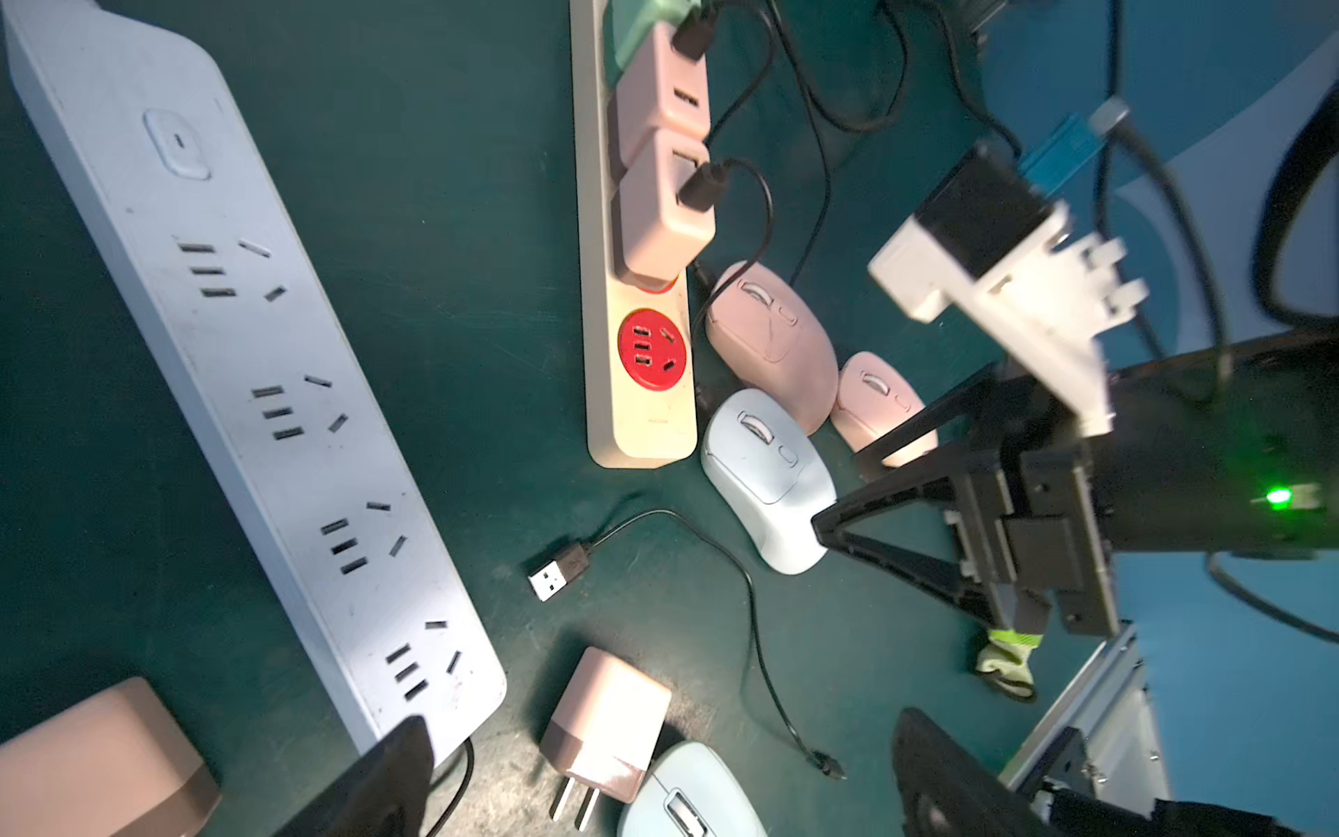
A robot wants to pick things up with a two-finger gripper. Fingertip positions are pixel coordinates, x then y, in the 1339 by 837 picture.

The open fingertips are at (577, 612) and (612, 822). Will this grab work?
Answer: Yes

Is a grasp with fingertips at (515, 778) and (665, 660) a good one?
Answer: Yes

